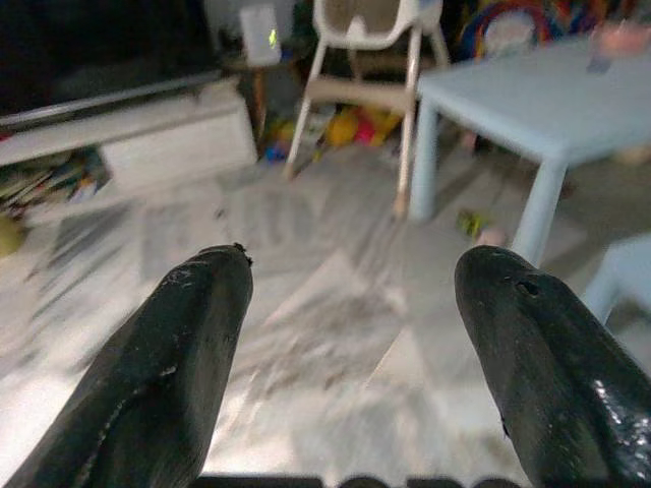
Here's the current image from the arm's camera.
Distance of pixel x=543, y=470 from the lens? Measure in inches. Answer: 2.6 in
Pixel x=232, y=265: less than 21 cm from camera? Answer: yes
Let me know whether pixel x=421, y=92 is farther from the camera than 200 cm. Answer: no
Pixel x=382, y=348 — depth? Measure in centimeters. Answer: 98.9 cm
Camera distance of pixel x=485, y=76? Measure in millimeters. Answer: 1027 mm
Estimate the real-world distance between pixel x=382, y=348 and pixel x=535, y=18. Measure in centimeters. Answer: 112.5 cm
